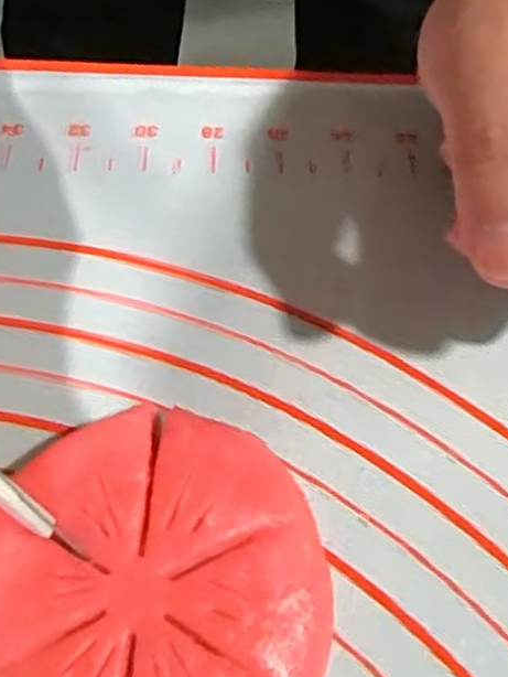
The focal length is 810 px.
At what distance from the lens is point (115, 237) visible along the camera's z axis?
21.7 cm

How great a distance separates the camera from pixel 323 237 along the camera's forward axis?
21.9 cm

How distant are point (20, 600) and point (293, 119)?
0.152 meters

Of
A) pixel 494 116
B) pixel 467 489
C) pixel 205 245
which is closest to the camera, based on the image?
pixel 494 116

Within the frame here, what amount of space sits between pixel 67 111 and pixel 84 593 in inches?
5.48

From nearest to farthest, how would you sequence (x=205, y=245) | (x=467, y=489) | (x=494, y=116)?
(x=494, y=116) < (x=467, y=489) < (x=205, y=245)

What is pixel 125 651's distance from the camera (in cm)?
15.8

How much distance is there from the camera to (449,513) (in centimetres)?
18.6

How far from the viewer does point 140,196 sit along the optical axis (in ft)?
0.735

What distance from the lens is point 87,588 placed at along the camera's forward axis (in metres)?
0.162

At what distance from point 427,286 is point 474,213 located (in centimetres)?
5.4

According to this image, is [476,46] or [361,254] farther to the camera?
[361,254]

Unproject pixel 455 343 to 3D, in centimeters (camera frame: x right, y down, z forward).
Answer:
(5.0, 0.1, 20.6)

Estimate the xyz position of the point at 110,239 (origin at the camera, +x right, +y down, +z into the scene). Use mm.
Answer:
(-39, -27, 216)

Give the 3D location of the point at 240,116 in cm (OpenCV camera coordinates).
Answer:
(-0.4, -6.7, 23.9)

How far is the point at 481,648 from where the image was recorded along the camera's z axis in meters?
0.173

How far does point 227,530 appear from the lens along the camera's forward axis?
6.63 inches

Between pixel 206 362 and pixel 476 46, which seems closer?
pixel 476 46

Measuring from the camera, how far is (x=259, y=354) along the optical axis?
0.204 meters

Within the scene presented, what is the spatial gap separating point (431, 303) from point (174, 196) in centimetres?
7.6

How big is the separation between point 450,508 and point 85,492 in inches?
3.16
